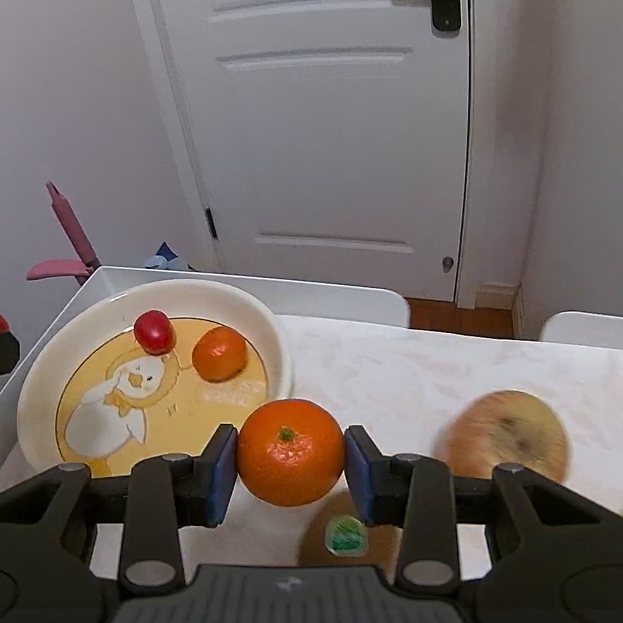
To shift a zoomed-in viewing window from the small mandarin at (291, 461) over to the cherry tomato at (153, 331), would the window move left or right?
Left

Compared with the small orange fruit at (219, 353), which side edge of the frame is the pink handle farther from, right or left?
Right

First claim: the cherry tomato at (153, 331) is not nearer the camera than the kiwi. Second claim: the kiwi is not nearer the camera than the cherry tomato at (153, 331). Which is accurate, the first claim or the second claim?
The first claim

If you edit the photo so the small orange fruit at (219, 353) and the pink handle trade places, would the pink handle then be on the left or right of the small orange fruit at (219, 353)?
Right

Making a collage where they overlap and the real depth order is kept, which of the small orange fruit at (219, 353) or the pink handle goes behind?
The pink handle

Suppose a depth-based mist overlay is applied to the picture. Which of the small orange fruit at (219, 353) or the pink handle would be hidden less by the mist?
The small orange fruit

